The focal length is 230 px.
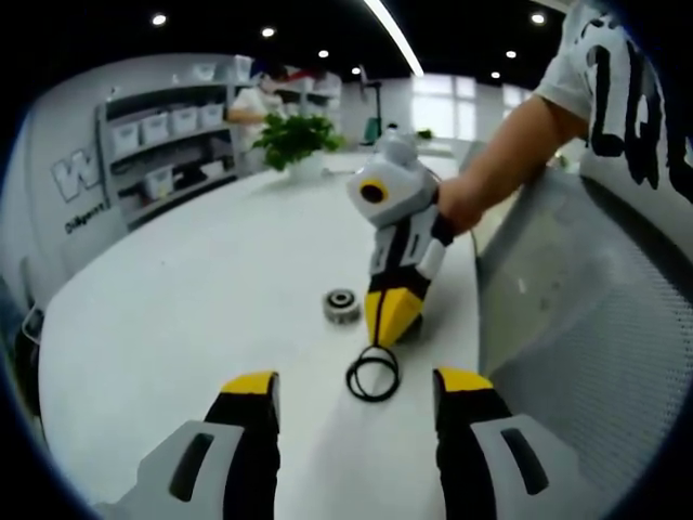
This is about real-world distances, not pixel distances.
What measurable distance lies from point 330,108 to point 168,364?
461.6 cm

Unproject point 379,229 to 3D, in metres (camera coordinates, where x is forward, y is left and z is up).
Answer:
(0.258, -0.031, 0.043)

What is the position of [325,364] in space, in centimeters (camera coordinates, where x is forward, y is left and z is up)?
(20.0, 2.5, -9.1)

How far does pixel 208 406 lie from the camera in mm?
151

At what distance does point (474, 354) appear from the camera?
0.637 ft

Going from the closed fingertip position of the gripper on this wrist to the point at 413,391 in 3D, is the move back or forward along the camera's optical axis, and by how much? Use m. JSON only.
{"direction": "forward", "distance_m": 0.055}

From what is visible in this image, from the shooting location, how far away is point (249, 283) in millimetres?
314

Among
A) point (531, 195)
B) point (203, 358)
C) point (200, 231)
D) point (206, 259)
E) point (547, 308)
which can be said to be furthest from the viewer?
point (200, 231)

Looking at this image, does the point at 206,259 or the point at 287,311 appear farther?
the point at 206,259

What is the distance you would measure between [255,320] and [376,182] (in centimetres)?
20.3

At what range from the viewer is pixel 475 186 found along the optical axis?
0.754 feet

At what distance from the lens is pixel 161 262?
390 mm

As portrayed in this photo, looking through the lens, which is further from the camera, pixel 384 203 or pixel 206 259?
pixel 206 259

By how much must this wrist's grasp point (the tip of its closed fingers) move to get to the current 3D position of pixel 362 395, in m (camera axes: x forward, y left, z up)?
(0.053, -0.004, -0.048)

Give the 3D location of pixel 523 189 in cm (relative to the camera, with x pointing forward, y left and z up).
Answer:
(25.8, -25.3, 11.5)

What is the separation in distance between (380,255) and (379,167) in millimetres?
87

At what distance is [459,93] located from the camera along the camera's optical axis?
3.37 m

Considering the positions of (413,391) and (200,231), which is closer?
(413,391)

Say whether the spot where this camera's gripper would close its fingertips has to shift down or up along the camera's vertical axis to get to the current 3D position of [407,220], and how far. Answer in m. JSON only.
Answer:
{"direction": "up", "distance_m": 0.105}

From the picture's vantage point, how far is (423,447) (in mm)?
126

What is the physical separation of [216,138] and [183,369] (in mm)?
3018

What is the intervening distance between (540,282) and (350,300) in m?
0.22

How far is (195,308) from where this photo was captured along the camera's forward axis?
0.877 feet

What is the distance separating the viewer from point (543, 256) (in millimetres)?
200

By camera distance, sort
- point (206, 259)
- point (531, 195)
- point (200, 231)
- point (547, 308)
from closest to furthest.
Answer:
1. point (547, 308)
2. point (531, 195)
3. point (206, 259)
4. point (200, 231)

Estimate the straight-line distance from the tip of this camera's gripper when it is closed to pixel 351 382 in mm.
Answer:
79

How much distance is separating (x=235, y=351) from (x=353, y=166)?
112.1 centimetres
